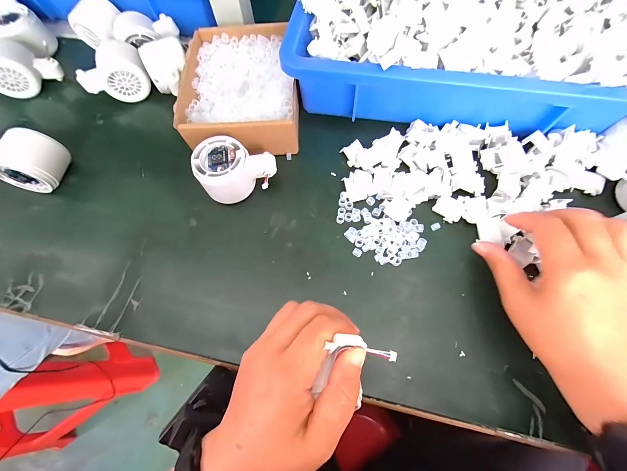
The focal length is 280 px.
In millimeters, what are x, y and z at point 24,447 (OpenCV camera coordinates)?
(-773, 568, 748)

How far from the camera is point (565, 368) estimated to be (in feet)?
0.65

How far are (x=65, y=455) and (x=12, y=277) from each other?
958 millimetres

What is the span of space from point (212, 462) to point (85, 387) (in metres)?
0.80

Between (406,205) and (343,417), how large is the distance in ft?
0.69

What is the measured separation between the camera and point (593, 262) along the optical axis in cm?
19.3

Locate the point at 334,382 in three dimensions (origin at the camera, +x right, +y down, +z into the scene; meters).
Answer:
(0.013, 0.093, 0.176)

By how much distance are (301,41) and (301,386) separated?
0.33 metres

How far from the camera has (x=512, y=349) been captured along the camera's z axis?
0.25 m

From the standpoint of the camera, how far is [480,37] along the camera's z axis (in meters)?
0.31

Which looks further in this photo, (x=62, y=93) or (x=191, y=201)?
(x=62, y=93)

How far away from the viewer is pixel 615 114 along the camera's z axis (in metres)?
0.29

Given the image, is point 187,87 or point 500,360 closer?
point 500,360

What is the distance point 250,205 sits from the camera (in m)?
0.32

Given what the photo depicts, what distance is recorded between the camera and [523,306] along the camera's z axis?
22.0 centimetres

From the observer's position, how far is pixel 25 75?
0.39 meters

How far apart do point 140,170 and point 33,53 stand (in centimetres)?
26.3

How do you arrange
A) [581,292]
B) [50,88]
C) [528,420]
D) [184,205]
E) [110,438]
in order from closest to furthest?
1. [581,292]
2. [528,420]
3. [184,205]
4. [50,88]
5. [110,438]

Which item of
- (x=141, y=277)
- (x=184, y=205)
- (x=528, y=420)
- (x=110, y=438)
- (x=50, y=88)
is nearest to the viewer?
(x=528, y=420)

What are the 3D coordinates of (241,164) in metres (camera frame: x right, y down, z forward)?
(-0.075, -0.073, 0.290)

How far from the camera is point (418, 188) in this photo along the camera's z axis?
0.31 metres

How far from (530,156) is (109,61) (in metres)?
0.53
